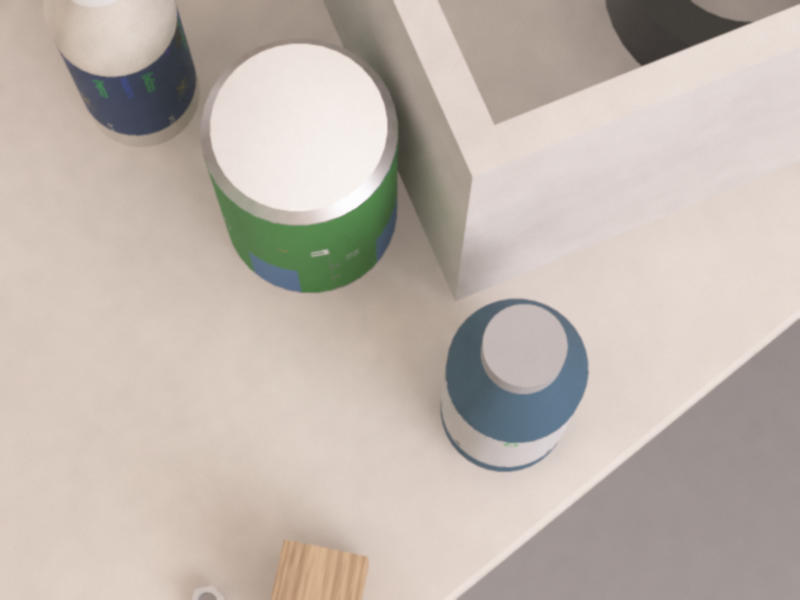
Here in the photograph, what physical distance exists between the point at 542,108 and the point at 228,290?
0.21m

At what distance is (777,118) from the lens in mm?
675

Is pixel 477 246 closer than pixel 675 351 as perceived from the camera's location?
Yes

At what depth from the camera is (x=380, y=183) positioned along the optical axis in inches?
25.52

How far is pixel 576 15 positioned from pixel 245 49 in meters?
0.15

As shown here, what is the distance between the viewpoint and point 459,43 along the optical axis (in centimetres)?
77.2

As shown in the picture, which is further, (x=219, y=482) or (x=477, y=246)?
(x=219, y=482)

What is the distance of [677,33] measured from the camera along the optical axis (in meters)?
0.72

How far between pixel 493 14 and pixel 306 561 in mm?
259

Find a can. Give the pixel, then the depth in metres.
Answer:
(304, 163), 0.646 metres

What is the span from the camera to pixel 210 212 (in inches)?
29.76

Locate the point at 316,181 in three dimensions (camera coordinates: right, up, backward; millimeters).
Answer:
(-31, 44, -644)

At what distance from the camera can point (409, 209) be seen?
29.78 inches

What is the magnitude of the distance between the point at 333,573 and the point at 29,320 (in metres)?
0.17

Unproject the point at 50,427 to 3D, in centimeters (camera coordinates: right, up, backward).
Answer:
(-14.7, -5.4, -73.2)

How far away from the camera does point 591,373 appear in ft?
2.42

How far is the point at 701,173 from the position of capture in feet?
2.33

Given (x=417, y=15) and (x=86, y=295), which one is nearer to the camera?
(x=417, y=15)
